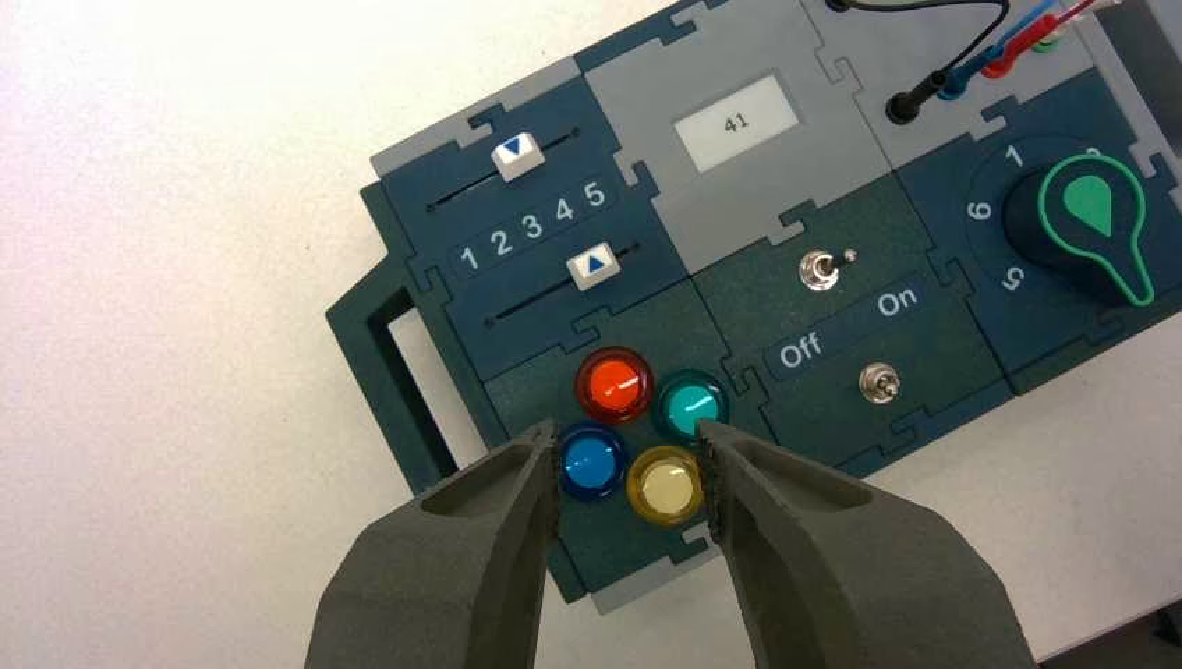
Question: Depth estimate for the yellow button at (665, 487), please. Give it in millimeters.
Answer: approx. 247mm

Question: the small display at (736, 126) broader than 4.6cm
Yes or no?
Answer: no

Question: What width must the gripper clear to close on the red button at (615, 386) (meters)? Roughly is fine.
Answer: approx. 0.03m

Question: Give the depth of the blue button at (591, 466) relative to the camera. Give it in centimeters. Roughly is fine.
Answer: approx. 25cm

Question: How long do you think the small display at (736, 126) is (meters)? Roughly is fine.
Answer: approx. 0.05m

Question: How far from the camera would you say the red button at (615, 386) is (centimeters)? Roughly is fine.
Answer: approx. 25cm

